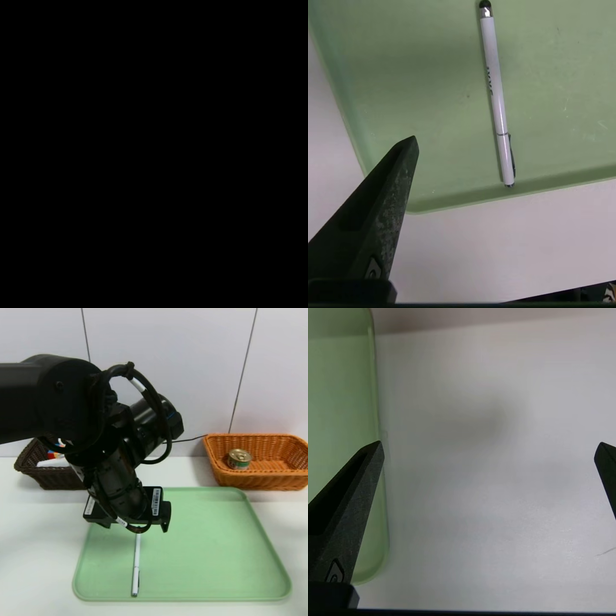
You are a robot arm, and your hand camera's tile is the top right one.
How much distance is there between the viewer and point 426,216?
253mm

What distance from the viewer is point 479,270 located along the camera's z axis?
278 millimetres

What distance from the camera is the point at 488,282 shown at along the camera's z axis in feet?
0.93

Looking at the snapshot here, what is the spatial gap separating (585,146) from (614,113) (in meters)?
0.04

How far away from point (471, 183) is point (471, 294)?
0.13 meters

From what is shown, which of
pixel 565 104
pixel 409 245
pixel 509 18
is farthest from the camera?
pixel 409 245

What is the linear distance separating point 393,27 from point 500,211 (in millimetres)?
170

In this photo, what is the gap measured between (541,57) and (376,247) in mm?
173

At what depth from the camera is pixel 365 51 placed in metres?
0.20

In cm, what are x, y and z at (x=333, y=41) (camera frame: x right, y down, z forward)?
(-8.6, -7.6, 19.8)

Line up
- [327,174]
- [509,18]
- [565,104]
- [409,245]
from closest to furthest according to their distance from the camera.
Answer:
[509,18] < [565,104] < [327,174] < [409,245]

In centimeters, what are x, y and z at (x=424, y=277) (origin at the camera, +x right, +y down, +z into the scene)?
(-3.6, 12.3, 28.0)

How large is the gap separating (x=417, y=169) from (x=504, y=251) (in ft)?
0.39

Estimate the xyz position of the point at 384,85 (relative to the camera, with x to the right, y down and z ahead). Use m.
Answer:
(-0.055, -0.049, 0.208)

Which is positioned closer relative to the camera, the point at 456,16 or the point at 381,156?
the point at 456,16

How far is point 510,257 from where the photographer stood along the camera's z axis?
27.1cm

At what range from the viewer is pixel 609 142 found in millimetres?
222

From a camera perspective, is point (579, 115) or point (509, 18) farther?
point (579, 115)

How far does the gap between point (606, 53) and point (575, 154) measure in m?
0.08

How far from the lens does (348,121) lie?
0.716 ft

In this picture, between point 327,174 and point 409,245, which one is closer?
point 327,174

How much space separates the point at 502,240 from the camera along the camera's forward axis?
0.864 feet

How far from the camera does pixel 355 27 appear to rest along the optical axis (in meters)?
0.19
